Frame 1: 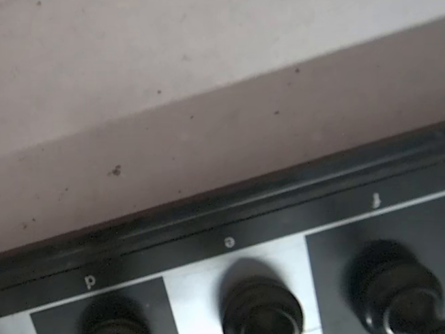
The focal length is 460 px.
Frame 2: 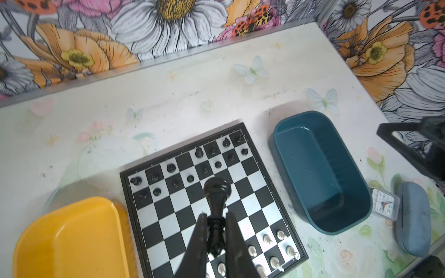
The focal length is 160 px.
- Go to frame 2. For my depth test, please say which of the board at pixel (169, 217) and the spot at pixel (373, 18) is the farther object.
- The spot at pixel (373, 18)
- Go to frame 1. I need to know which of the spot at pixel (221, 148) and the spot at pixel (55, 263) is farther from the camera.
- The spot at pixel (221, 148)
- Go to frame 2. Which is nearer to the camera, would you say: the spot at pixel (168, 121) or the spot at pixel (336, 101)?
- The spot at pixel (168, 121)
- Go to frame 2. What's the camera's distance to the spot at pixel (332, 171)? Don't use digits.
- Forty-one centimetres
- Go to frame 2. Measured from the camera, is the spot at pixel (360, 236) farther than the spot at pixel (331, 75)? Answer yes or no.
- No
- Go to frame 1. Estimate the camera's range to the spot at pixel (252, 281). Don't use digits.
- Twelve centimetres
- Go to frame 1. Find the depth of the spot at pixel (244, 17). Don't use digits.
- Twelve centimetres
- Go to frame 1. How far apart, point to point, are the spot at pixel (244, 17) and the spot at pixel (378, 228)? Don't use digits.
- Six centimetres
